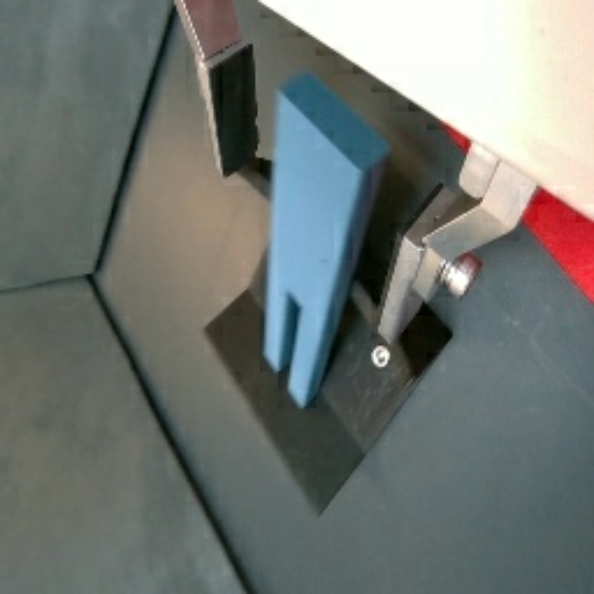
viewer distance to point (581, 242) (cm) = 13
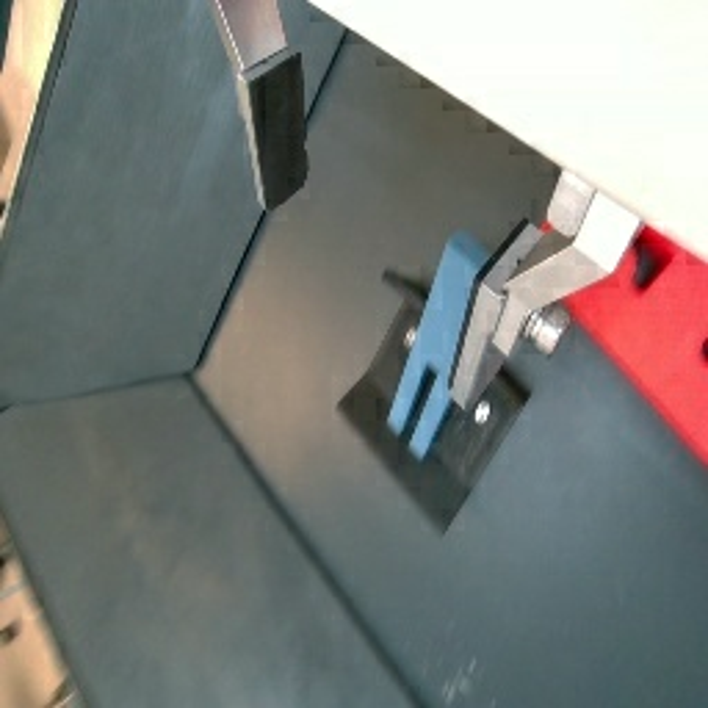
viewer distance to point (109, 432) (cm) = 47
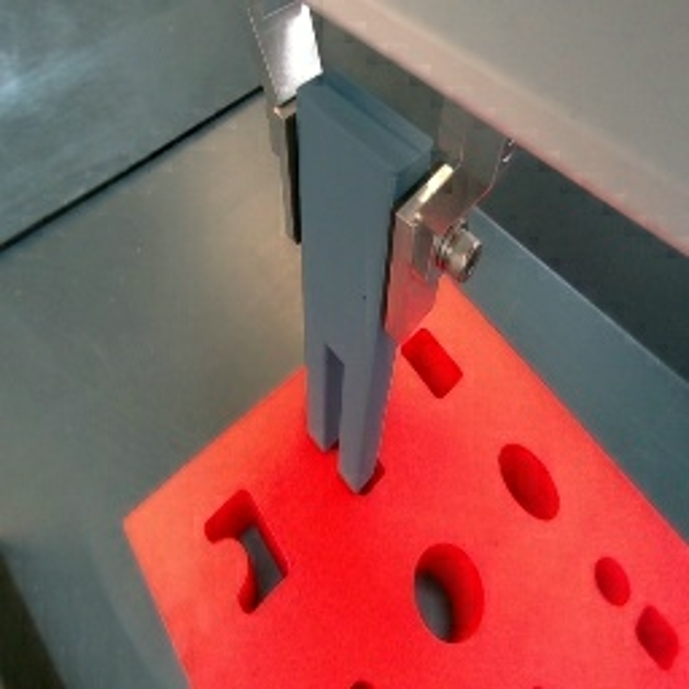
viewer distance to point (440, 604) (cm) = 24
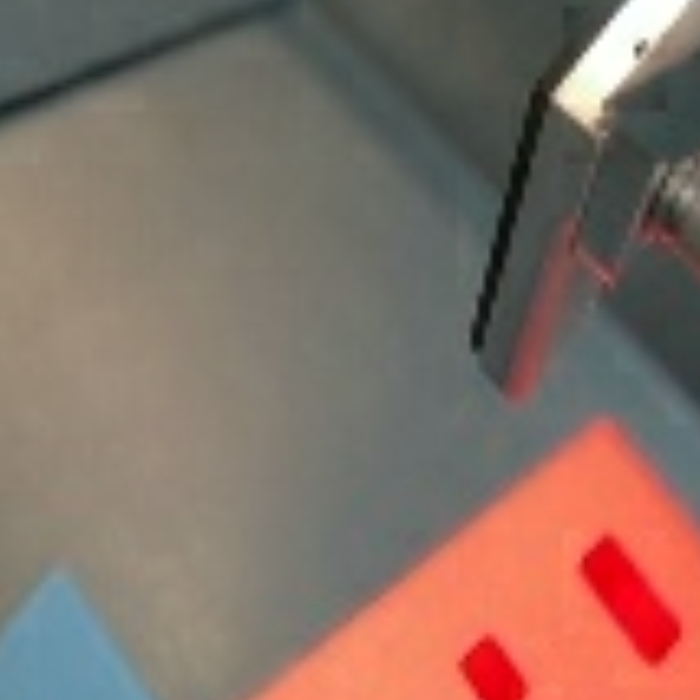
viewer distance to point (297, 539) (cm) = 40
